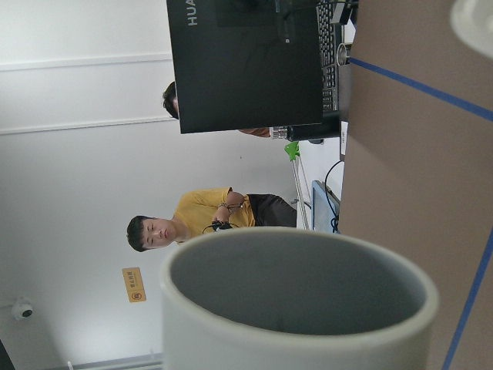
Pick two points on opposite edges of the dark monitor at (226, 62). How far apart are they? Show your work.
Real size ≈ 31.3 cm
Opposite edges: (174, 66), (319, 56)
Apparent size = √((319 - 174)² + (66 - 56)²) = 145 px
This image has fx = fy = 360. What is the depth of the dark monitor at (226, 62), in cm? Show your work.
Depth = focal length · real size / apparent size = 360 · 31.3 / 145 = 77.7 cm
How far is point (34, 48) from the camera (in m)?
2.309
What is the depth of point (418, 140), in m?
0.509
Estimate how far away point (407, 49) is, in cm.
50.9
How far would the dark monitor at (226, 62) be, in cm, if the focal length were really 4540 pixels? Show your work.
Depth = focal length · real size / apparent size = 4540 · 31.3 / 145 = 980.0 cm
